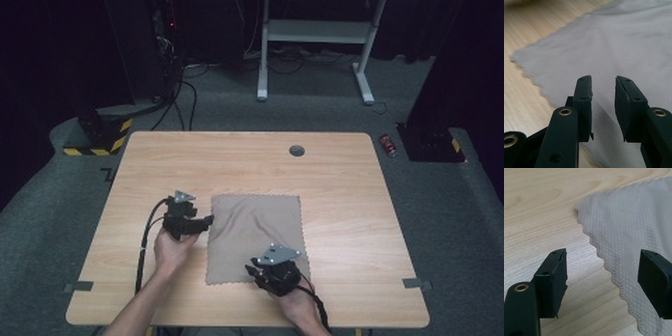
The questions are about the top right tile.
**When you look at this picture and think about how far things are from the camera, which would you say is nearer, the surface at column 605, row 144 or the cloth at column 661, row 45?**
The surface at column 605, row 144.

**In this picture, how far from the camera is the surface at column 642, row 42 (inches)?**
6.4 in.

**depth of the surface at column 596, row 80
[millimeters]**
140 mm.

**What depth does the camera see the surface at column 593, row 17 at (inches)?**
7.5 in.

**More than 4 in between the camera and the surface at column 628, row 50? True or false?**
True.

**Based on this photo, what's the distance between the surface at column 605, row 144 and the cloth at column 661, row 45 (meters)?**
0.117 m.

